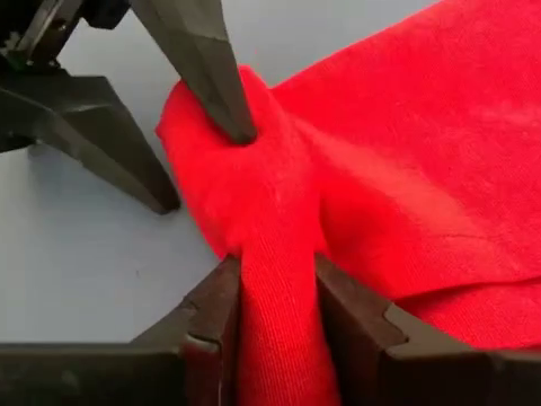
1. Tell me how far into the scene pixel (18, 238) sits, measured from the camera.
~15.5 centimeters
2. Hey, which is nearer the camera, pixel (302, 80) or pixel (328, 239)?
Pixel (328, 239)
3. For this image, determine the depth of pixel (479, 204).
~11.6 centimeters
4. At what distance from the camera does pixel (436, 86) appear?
~13.3 centimeters
